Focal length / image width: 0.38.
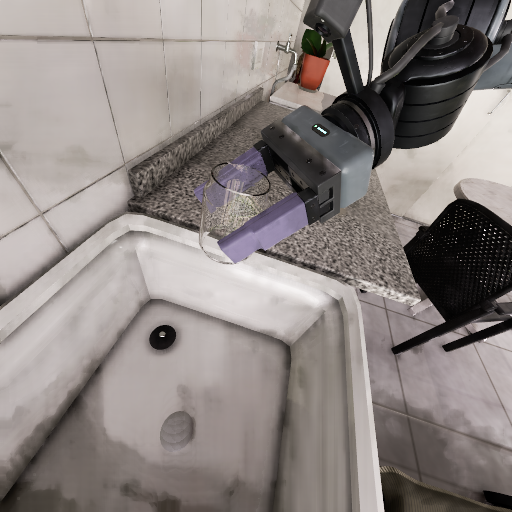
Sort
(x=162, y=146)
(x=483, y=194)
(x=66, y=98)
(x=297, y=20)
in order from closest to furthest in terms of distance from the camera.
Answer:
(x=66, y=98) < (x=162, y=146) < (x=483, y=194) < (x=297, y=20)

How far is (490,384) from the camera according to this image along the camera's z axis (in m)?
1.23

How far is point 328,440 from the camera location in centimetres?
25.5

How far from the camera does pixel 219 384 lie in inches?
16.31

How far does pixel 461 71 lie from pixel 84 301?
0.48 metres

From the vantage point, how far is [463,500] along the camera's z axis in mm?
485

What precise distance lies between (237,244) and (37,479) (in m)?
0.45

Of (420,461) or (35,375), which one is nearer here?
(35,375)

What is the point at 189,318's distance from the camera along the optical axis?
0.49 meters

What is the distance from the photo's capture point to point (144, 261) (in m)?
0.41

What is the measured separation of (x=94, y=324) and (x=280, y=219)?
0.37m

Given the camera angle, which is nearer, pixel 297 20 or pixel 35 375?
pixel 35 375

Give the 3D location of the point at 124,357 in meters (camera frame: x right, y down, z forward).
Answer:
(-0.257, 0.198, 0.411)

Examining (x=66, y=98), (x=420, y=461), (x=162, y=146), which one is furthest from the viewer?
(x=420, y=461)

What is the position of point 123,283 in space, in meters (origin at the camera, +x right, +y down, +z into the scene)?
(-0.247, 0.051, 0.393)

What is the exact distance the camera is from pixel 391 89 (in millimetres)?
158

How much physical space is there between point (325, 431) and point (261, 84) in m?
1.33

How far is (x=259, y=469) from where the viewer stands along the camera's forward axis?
1.141 ft

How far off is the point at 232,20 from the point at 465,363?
199.0 centimetres

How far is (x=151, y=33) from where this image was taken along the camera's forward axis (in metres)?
0.32

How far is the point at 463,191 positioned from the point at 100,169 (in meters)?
1.59

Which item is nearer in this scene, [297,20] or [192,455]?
[192,455]

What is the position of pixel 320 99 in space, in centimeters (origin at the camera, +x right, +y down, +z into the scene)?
(39.3, -95.3, 128.2)
